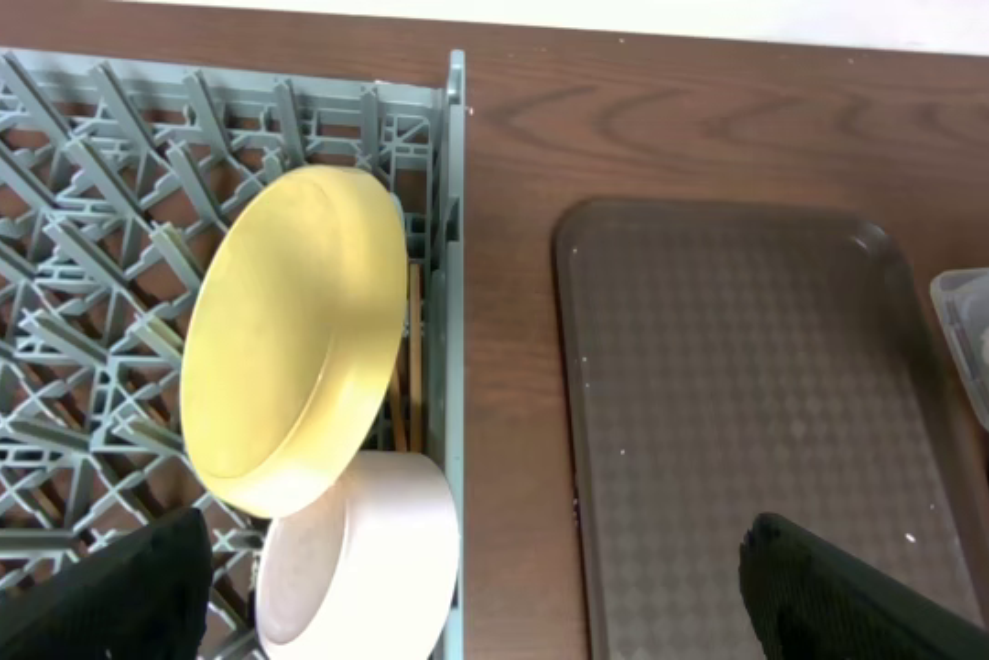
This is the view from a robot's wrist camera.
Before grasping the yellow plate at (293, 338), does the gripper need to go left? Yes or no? Yes.
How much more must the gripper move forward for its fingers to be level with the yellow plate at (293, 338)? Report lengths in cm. About 16.7 centimetres.
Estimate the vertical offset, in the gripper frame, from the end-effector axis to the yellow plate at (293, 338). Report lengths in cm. 4.8 centimetres down.
